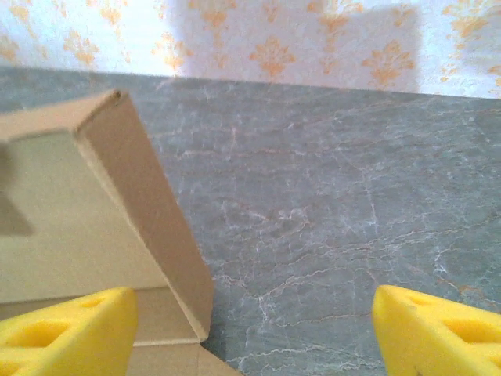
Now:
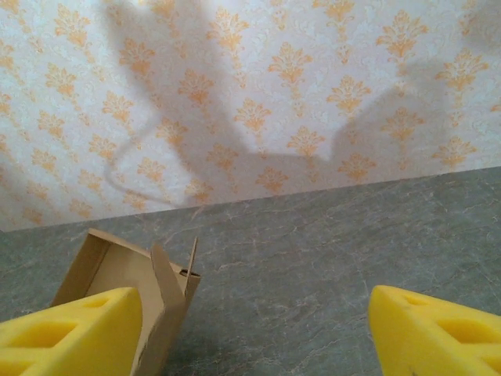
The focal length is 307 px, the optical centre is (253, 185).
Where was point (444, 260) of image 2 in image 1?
[478, 198]
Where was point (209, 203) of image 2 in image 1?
[182, 74]
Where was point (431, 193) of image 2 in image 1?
[471, 118]
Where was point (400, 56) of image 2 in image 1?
out of view
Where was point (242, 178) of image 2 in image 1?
[233, 47]
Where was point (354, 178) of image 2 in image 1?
[378, 79]
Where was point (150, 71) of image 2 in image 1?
out of view
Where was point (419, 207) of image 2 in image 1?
[454, 131]
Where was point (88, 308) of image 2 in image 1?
on the gripper
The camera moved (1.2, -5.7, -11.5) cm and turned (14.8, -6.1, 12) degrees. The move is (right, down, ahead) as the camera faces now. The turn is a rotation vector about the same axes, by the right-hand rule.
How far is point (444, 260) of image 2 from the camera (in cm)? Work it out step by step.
Same point in image 1: (478, 198)
Lens distortion: small
Without the rotation = (478, 198) rotated by (-14.8, 6.1, -12) degrees = (546, 227)
Shift in x = 546 - 444 = 102 px
Pixels from centre = 546 - 253 = 293 px
Depth = (focal length * move right - pixels from centre * move ahead) / shift = (307 * 1.2 - 293 * (-11.5)) / 102 = (368.4 - (-3369.5)) / 102 = 3737.9 / 102 = 36.6 cm
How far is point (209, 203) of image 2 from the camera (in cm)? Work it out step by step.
Same point in image 1: (182, 74)
Lens distortion: small
Without the rotation = (182, 74) rotated by (-14.8, 6.1, -12) degrees = (206, 171)
Shift in y = 171 - 203 = -32 px
Pixels from centre = 171 - 185 = -14 px
Depth = (focal length * move down - pixels from centre * move ahead) / shift = (307 * (-5.7) - (-14) * (-11.5)) / (-32) = (-1749.9 - 161) / (-32) = -1910.9 / (-32) = 59.7 cm
